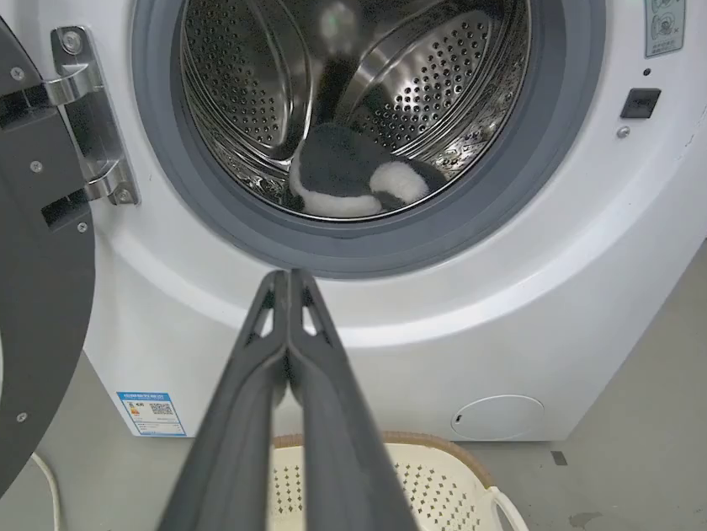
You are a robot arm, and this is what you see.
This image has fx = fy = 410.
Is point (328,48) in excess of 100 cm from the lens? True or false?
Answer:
false
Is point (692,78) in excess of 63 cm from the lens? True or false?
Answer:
false
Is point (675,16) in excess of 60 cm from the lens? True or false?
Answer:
false
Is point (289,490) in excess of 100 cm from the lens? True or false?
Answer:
false
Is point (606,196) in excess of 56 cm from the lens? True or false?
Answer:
false
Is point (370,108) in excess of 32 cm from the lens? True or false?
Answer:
true
